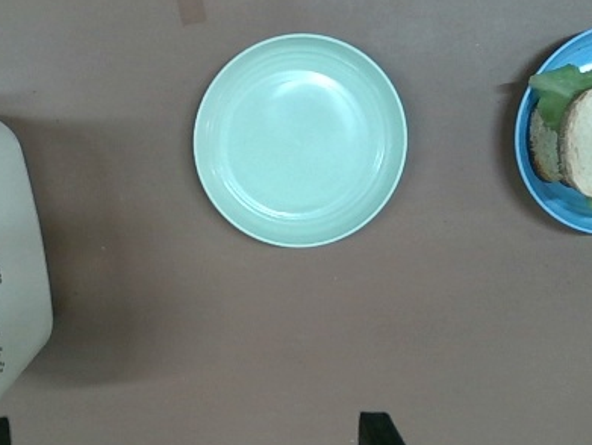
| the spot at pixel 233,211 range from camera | 22.2 in. |
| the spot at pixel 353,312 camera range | 24.1 in. |
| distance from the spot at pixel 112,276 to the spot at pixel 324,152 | 9.7 in. |
